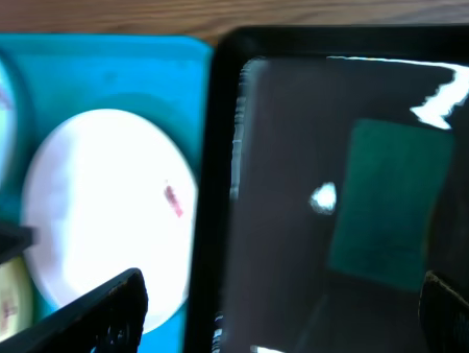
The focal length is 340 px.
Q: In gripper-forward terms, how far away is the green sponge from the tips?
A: 9.6 centimetres
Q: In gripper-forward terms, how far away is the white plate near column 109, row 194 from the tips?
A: 18.3 centimetres
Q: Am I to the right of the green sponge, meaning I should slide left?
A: No
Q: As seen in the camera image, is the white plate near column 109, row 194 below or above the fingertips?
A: Above
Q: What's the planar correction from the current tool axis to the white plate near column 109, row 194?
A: Left 15.1 centimetres, then down 7.6 centimetres
